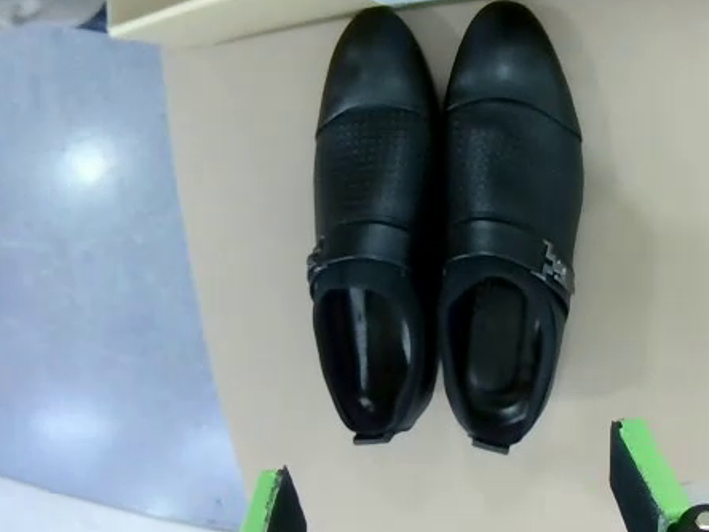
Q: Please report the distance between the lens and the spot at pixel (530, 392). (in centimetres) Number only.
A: 33.5
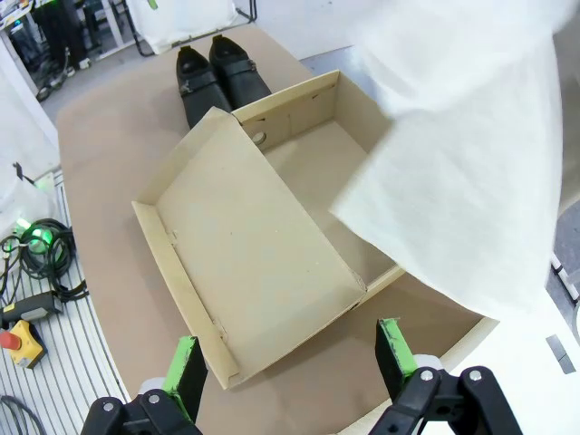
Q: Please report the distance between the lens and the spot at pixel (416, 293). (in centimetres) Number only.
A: 43.8
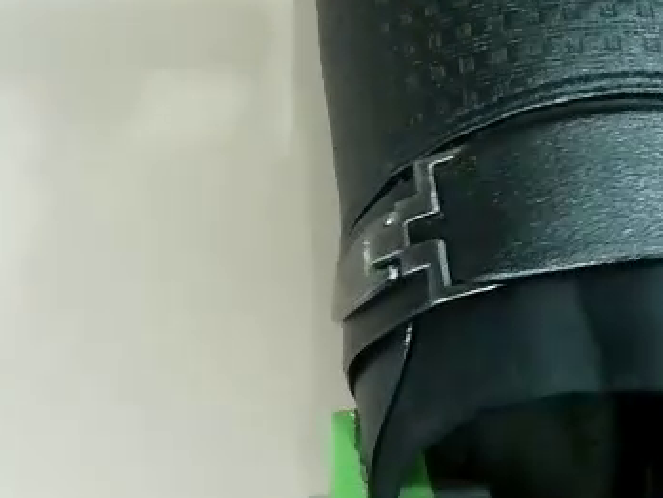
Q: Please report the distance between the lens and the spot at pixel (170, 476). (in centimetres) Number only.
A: 19.4
